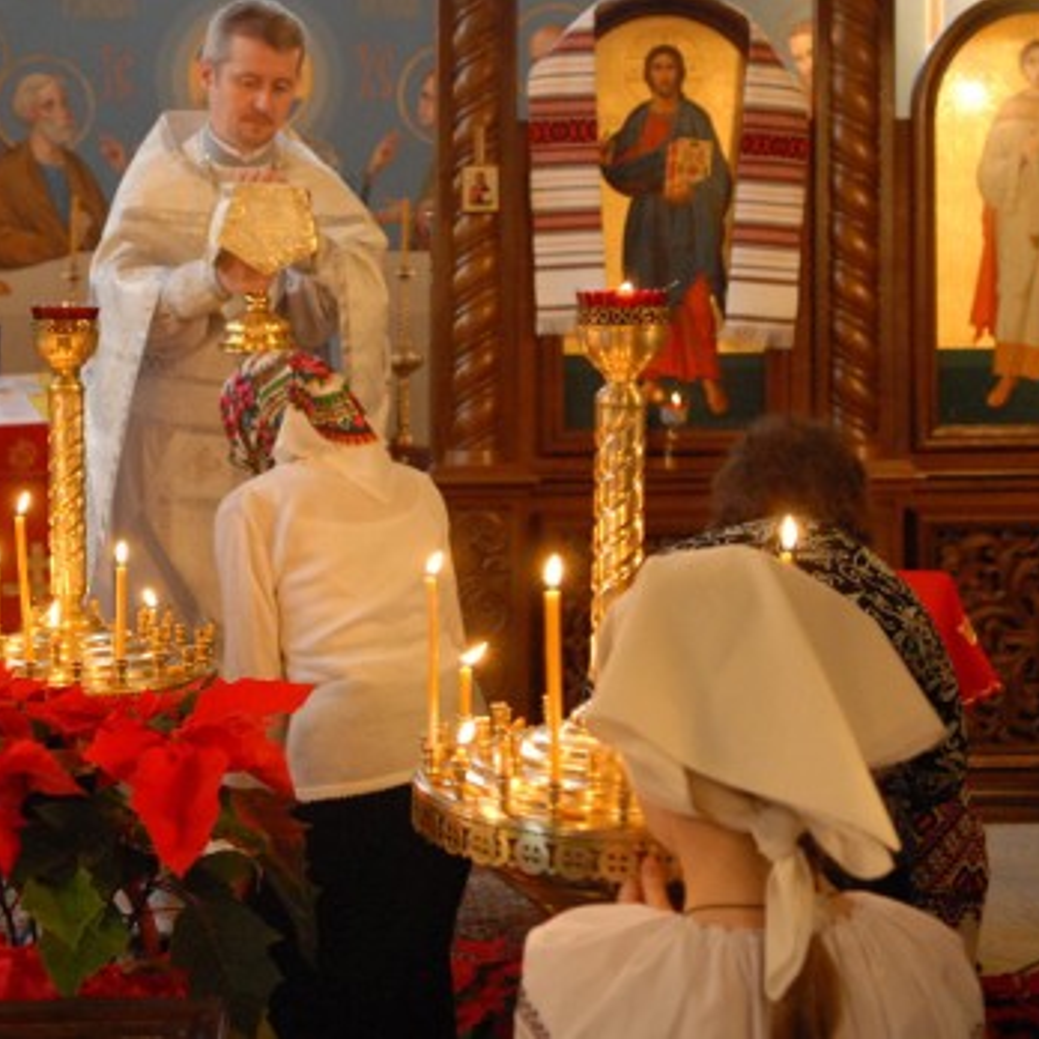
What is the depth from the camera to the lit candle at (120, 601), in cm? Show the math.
Edge pixels: (122, 540), (120, 678)
Actual span across the line of sight ≈ 24.2 cm
Apparent span = √((122 - 120)² + (678 - 540)²) = 138 px
Focal length ≈ 2580 px
Distance from the camera = focal length · actual span / apparent span = 2580 · 24.2 / 138 = 452.4 cm
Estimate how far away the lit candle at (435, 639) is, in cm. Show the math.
Edge pixels: (435, 551), (432, 754)
Actual span across the line of sight ≈ 26.2 cm
Apparent span = √((435 - 432)² + (754 - 551)²) = 203 px
Distance from the camera = focal length · actual span / apparent span = 2580 · 26.2 / 203 = 333.0 cm
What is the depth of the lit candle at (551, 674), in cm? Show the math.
Edge pixels: (553, 553), (552, 767)
Actual span across the line of sight ≈ 25.8 cm
Apparent span = √((553 - 552)² + (767 - 553)²) = 214 px
Distance from the camera = focal length · actual span / apparent span = 2580 · 25.8 / 214 = 311.0 cm
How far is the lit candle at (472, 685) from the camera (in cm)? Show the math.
Edge pixels: (475, 641), (468, 717)
Actual span across the line of sight ≈ 10.0 cm
Apparent span = √((475 - 468)² + (717 - 641)²) = 76 px
Distance from the camera = focal length · actual span / apparent span = 2580 · 10.0 / 76 = 339.5 cm
